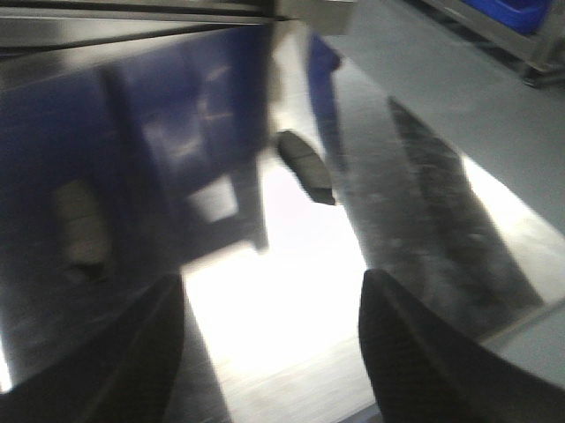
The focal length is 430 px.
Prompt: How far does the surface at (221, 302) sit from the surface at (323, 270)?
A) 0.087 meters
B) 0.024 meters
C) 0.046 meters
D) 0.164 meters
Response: A

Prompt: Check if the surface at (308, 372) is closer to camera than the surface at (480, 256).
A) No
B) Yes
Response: B

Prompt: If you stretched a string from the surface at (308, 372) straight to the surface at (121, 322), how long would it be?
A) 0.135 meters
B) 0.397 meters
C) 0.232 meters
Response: C

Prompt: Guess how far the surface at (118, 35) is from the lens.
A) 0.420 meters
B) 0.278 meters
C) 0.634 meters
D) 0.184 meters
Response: C

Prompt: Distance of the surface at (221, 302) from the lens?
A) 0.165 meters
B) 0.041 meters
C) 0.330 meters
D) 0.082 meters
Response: C

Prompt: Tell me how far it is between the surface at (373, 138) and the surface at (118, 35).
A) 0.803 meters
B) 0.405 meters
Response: B

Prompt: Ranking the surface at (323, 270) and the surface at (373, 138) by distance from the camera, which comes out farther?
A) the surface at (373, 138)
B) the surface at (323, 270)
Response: A

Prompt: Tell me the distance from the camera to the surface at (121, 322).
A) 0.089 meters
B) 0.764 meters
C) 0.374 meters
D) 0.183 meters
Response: A

